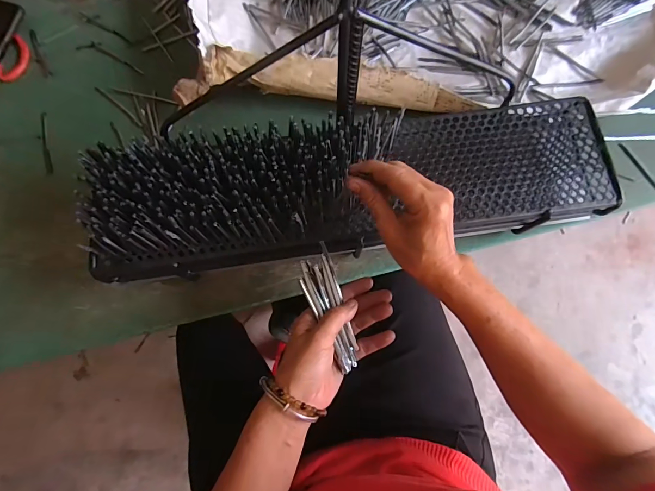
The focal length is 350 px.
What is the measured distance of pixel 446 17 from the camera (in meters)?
0.558

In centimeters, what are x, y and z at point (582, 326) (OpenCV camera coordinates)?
(76.6, 24.2, 104.0)

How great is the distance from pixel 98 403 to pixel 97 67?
35.67 inches

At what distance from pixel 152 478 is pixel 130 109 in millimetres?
972

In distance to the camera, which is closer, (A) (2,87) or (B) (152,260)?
(B) (152,260)

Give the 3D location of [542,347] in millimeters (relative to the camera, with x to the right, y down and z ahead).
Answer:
(183, 87, 296)

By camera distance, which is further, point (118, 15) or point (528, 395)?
point (118, 15)

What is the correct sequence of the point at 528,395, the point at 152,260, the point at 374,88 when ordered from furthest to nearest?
the point at 374,88 → the point at 152,260 → the point at 528,395

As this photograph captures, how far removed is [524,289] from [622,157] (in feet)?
2.148

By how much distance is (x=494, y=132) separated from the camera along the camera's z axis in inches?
16.57

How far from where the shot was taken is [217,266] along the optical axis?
0.425 meters

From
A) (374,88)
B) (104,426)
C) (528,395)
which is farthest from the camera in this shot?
(104,426)

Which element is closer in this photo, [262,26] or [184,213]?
[184,213]

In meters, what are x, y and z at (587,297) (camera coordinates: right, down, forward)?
(0.796, 0.159, 1.064)

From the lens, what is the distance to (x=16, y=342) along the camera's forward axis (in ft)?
1.521

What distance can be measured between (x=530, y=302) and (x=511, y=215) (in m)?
0.814

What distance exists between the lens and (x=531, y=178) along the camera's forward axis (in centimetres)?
40.7

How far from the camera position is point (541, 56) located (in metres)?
0.530

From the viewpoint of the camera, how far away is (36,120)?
0.517 m

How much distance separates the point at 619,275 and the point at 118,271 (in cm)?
134.7

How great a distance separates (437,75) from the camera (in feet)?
1.765

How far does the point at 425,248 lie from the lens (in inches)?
11.30

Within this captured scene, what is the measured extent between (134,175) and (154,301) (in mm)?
180
